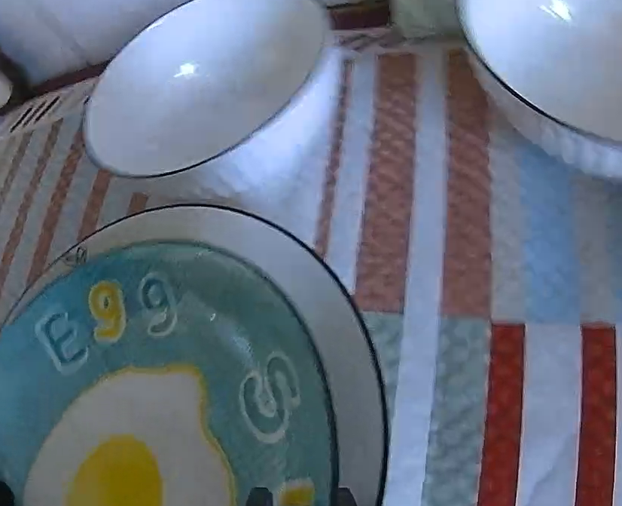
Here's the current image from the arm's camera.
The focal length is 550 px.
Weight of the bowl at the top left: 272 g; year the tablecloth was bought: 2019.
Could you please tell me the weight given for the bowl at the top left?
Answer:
The weight given for the bowl at the top left is 272 g.
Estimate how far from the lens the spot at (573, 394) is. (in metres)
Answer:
0.181 metres
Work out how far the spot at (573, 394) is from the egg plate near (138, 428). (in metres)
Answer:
0.159 metres
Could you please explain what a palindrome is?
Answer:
A palindrome is a word or phrase that reads the same forwards and backwards, such as "level".
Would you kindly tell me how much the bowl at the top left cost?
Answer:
I'm sorry, but the bowl's price can't be told from the photo.
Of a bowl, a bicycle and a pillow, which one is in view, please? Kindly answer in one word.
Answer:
Bowl
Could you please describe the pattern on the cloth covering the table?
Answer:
The cloth has stripes in colours such as red, white and pale blue.
